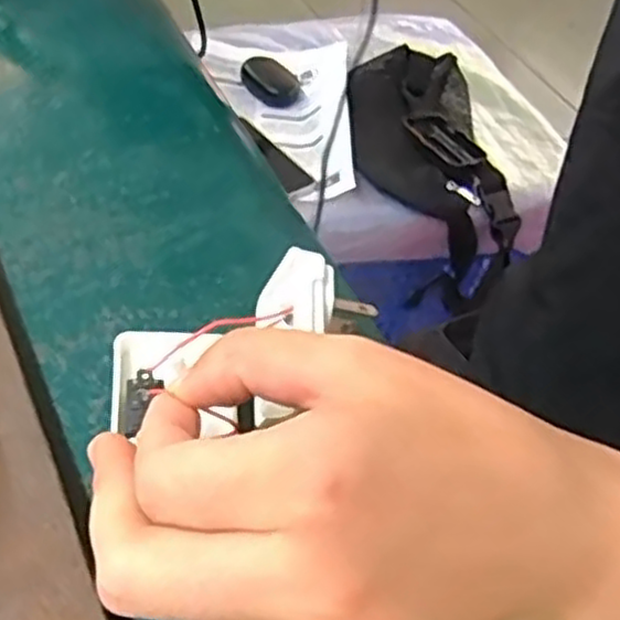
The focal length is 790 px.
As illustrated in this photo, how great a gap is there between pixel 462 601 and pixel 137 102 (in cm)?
26.8

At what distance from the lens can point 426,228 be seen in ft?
2.918

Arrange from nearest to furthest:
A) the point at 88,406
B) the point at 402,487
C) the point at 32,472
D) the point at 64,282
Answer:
the point at 402,487, the point at 32,472, the point at 88,406, the point at 64,282

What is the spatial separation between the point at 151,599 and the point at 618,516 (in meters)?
0.111

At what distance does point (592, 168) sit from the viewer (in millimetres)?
275

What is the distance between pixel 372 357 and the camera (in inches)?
7.85

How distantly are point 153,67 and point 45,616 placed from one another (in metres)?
0.277

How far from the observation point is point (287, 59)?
41.68 inches

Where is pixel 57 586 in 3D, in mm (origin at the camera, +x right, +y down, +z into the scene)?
(-62, 68, 188)

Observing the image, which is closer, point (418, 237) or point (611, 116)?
point (611, 116)

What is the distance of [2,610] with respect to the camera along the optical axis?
184mm

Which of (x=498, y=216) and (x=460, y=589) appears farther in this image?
(x=498, y=216)

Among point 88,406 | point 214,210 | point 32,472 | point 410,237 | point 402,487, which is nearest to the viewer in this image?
point 402,487

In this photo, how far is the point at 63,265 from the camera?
0.283 m

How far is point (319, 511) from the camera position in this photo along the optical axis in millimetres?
158

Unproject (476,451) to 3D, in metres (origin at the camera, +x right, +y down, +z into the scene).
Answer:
(0.037, 0.032, 0.182)

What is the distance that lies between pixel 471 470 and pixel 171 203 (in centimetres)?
18.0

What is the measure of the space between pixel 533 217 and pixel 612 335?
2.238 ft

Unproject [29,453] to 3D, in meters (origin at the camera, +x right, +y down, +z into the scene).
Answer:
(-0.078, 0.040, 0.212)

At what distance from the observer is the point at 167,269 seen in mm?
288

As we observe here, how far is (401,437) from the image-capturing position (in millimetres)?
172

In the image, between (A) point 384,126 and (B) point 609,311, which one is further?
(A) point 384,126

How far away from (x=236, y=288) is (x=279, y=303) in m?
0.040
